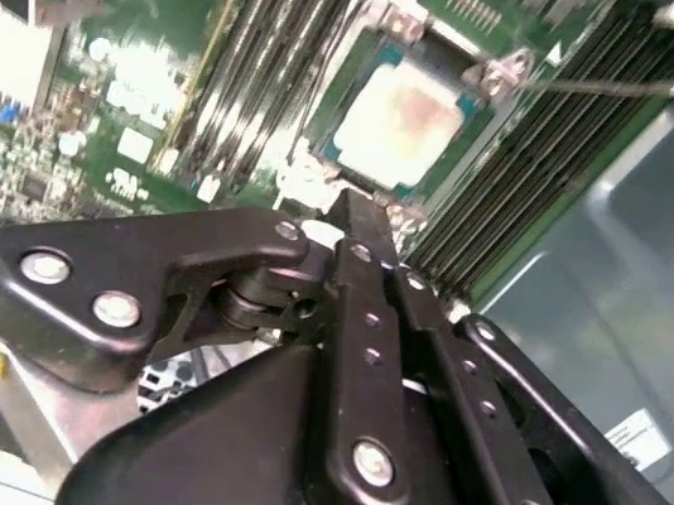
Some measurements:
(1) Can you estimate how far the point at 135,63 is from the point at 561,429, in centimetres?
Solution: 19.9
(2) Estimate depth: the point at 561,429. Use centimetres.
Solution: 10.3
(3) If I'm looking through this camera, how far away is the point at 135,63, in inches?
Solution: 8.0
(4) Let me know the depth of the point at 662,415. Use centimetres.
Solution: 15.5
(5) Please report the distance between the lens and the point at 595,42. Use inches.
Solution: 7.6
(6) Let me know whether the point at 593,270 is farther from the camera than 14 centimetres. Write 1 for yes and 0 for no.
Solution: 1
